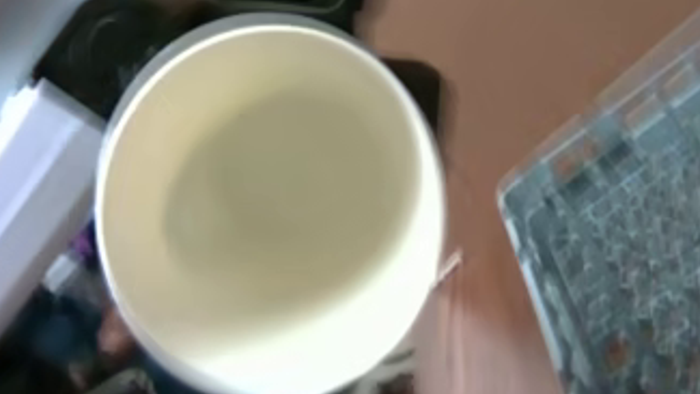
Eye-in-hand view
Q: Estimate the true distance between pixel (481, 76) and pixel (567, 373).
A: I'd say 419mm.
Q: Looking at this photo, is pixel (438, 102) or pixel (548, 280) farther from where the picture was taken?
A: Pixel (548, 280) is further.
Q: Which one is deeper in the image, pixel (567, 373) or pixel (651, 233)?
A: Pixel (651, 233) is more distant.
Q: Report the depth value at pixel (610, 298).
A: Somewhere near 656mm.
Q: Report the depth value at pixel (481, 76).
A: Roughly 843mm from the viewpoint.
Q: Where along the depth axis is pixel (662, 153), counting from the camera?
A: 741mm or so.
